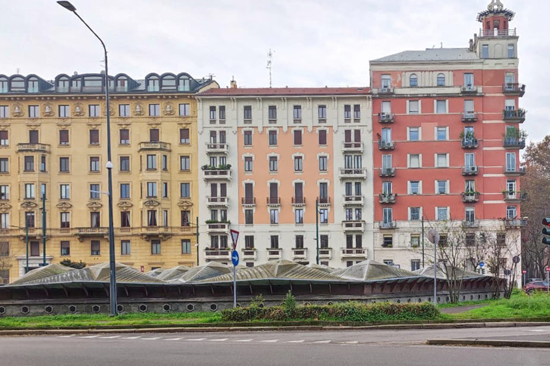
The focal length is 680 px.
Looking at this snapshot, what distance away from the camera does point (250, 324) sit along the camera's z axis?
70.7ft

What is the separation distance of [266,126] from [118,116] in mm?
14998

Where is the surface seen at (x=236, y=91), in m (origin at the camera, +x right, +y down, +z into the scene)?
(-3.88, -9.32, 69.41)

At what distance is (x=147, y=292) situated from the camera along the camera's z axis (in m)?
28.4

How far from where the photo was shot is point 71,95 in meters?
68.1

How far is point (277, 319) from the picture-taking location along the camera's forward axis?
850 inches

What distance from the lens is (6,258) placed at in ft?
216

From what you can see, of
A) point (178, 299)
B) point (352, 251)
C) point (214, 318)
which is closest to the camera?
point (214, 318)

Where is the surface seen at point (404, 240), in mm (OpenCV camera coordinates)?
(12883, 5737, 67543)

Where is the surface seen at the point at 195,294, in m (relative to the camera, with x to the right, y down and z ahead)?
(-3.30, 4.63, 28.15)

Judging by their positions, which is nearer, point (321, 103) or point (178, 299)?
point (178, 299)

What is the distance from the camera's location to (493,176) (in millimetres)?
67758

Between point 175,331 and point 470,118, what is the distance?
52433 mm

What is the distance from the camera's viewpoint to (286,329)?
824 inches

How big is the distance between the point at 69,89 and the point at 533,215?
170 feet

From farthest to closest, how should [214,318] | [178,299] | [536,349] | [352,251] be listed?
[352,251] > [178,299] > [214,318] > [536,349]

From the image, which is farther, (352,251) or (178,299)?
(352,251)

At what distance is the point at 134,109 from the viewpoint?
225 feet

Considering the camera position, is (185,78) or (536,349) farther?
(185,78)

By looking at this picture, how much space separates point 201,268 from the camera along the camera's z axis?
31585mm

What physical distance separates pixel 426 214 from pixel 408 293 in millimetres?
38046

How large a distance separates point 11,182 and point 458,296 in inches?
1950

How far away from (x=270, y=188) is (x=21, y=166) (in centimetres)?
2499
